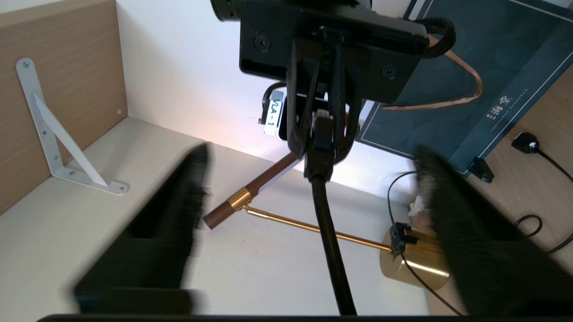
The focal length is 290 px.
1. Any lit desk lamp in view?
No.
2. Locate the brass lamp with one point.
column 412, row 259
